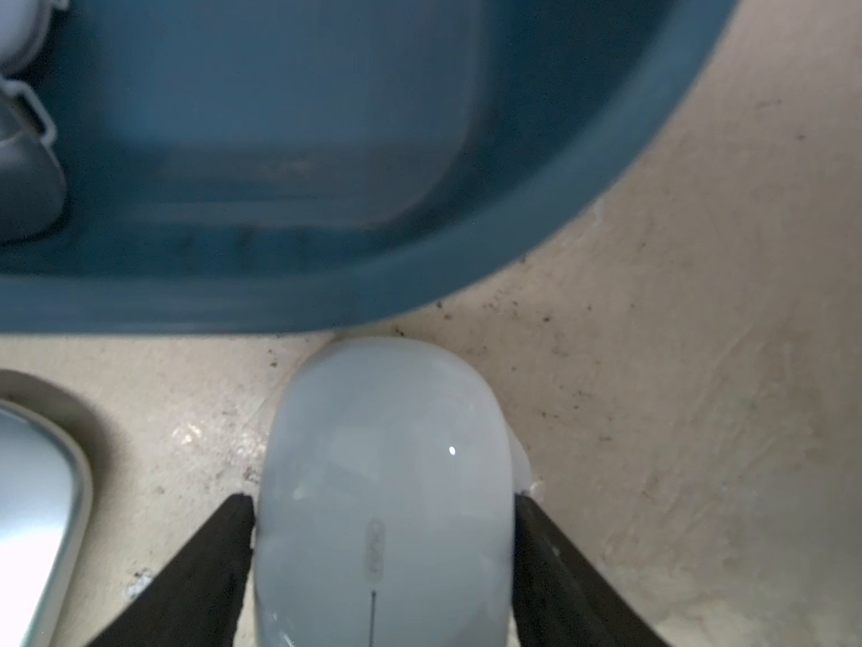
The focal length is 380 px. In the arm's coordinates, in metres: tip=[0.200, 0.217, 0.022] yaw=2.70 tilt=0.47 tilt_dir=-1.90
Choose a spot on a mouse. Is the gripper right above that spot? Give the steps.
Mouse: at (372, 586)
Spot straight below the gripper: (382, 521)
Offset right in the image ≈ -0.001 m
Offset up in the image ≈ 0.000 m
Image right, in the arm's axes = (cos(yaw), sin(yaw)) = (cos(2.70), sin(2.70)) = (-0.904, 0.427)
Image up, in the arm's axes = (-sin(yaw), cos(yaw)) = (-0.427, -0.904)
Move = offset right × image right + offset up × image up = -0.001 × (-0.904, 0.427) + 0.000 × (-0.427, -0.904) = (0.001, 0.000) m
Target = tip + move = (0.200, 0.217) + (0.001, 0.000) = (0.201, 0.217) m
Length of the move = √(0.001² + 0.000²) = 0.001 m
Lined up (within 0.02 m)? 0.001 < 0.02, so yes
